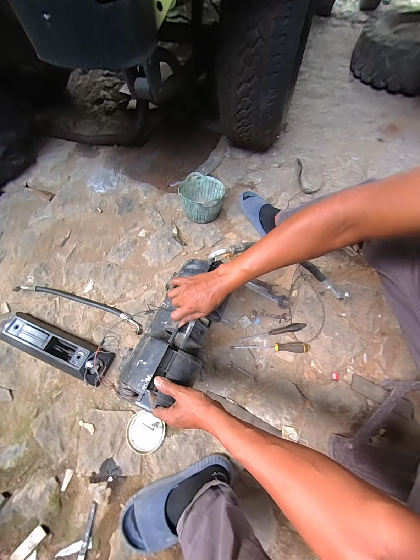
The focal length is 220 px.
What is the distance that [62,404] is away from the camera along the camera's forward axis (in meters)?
0.661

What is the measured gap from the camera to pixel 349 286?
0.831 m

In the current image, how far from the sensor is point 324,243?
0.362m

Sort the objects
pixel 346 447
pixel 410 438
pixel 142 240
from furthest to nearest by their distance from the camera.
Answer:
pixel 142 240, pixel 410 438, pixel 346 447

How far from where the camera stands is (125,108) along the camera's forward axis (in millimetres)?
1294

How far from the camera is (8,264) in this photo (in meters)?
0.878

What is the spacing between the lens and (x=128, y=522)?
0.523m

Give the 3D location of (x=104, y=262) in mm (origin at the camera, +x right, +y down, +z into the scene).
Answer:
(-428, -71, 891)

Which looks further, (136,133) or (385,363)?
(136,133)

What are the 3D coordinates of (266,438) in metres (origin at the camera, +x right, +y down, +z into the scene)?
(0.085, 0.237, 0.330)

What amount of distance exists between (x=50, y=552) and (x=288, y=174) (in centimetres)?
153.0

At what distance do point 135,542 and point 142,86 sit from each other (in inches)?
47.35

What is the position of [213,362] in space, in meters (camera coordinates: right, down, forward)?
(0.012, 0.267, 0.714)

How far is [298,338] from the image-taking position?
747 mm

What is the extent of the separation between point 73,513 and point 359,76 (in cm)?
252.4

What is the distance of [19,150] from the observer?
104.4 cm

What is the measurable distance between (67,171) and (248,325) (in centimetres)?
115.9

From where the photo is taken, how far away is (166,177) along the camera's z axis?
111.5cm

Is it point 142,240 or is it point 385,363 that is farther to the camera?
point 142,240

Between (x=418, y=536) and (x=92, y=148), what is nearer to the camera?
(x=418, y=536)

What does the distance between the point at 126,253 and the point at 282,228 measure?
704 millimetres

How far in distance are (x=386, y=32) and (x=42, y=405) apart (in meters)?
2.439

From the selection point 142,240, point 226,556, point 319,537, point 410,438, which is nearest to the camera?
point 319,537
